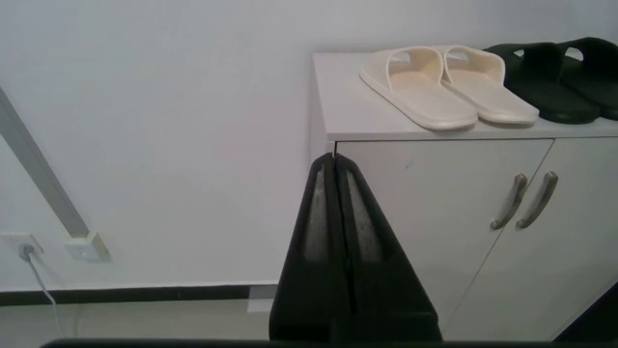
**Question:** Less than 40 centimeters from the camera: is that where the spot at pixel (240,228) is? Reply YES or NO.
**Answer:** NO

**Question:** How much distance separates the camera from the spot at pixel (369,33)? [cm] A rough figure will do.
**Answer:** 48 centimeters

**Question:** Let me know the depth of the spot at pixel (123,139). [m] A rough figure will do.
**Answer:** 0.54 meters

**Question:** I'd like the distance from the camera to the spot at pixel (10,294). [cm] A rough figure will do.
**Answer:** 75 centimeters

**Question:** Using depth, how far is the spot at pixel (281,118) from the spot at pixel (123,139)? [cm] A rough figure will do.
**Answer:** 28 centimeters

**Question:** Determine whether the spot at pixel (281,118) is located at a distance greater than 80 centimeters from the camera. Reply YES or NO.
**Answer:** NO

